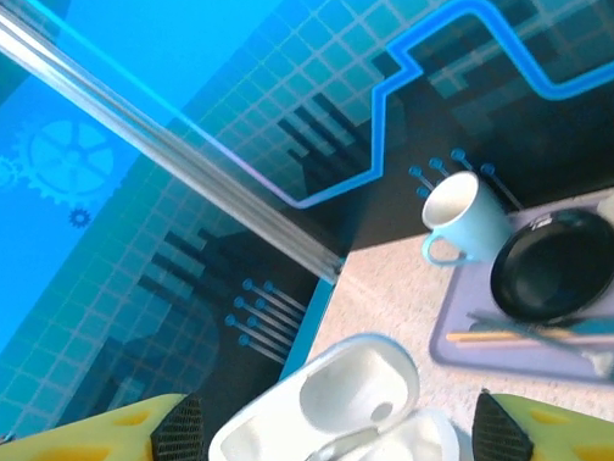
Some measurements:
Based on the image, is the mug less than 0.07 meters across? No.
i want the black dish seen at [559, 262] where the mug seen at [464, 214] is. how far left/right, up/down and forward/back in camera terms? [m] left by 0.100, up by 0.056, forward by 0.028
